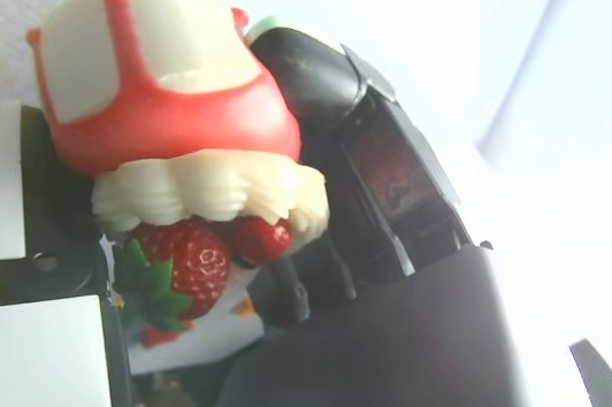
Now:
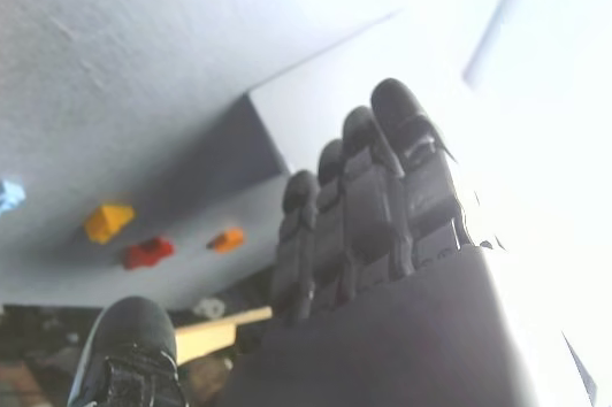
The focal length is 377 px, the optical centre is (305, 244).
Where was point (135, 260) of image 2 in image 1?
[153, 339]
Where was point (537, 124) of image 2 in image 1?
[585, 175]
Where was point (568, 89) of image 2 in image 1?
out of view
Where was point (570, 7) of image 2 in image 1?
out of view
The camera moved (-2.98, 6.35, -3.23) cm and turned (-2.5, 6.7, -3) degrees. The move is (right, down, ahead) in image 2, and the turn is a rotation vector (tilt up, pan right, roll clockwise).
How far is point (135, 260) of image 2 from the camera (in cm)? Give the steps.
Match in image 1: (153, 339)
Lens distortion: small
Corrected for the turn = (153, 339) rotated by (2.5, -6.7, 3) degrees = (96, 317)
Disparity in y = 317 - 260 = 57 px
Pixels from centre = 317 - 244 = 73 px
Depth = (focal length * move down - pixels from centre * move ahead) / disparity = (377 * 6.35 - 73 * (-3.23)) / 57 = (2393.95 - (-235.79)) / 57 = 2629.74 / 57 = 46.1 cm
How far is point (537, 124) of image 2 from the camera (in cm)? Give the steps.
Match in image 1: (585, 175)
Lens distortion: small
Corrected for the turn = (585, 175) rotated by (2.5, -6.7, 3) degrees = (527, 176)
Disparity in y = 176 - 124 = 52 px
Pixels from centre = 176 - 244 = -68 px
Depth = (focal length * move down - pixels from centre * move ahead) / disparity = (377 * 6.35 - (-68) * (-3.23)) / 52 = (2393.95 - 219.64) / 52 = 2174.31 / 52 = 41.8 cm
